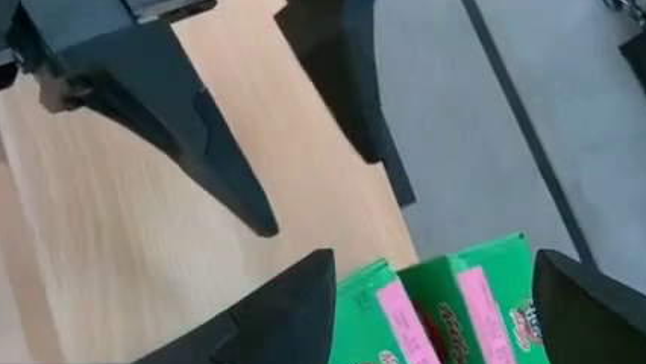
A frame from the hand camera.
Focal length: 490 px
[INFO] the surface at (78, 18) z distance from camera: 13.0 centimeters
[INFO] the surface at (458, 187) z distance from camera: 159.8 centimeters
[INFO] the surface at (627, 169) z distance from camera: 197.3 centimeters
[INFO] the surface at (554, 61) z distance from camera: 201.7 centimeters
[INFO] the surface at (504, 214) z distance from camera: 163.4 centimeters
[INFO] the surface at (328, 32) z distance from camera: 18.7 centimeters
